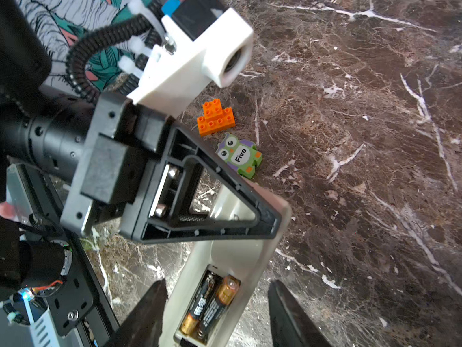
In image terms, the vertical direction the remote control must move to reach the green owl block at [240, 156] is up.
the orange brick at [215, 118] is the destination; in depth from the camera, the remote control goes farther
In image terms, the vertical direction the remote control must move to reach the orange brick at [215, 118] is up.
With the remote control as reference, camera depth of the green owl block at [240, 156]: farther.
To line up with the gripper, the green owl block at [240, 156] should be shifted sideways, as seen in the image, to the left.
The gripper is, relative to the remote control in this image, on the left.
